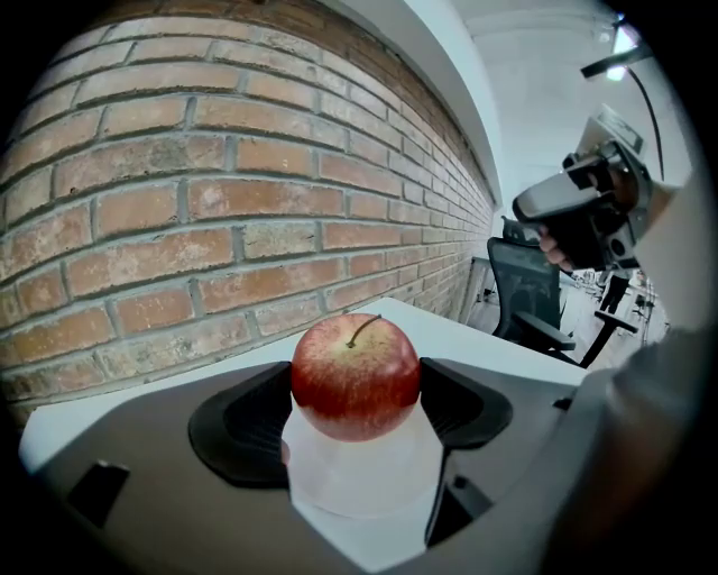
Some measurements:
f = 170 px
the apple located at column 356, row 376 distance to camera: 6 centimetres
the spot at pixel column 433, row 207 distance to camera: 52 centimetres
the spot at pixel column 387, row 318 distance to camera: 33 centimetres
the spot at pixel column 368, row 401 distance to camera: 6 centimetres
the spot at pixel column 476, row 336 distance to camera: 26 centimetres
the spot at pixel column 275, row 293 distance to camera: 23 centimetres
